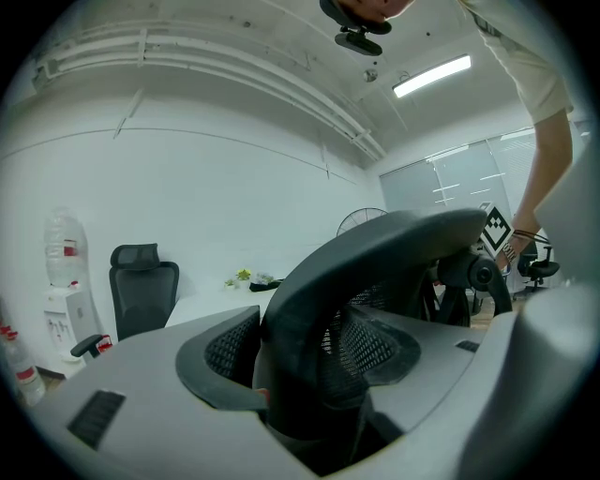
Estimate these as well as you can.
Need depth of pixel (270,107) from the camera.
Roughly 177.2 cm.
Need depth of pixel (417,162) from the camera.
Roughly 229.7 cm.
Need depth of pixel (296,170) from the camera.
Roughly 183.8 cm.
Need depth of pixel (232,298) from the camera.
Roughly 86.4 cm.
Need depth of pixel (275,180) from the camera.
Roughly 159.2 cm.
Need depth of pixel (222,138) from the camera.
Roughly 125.6 cm.
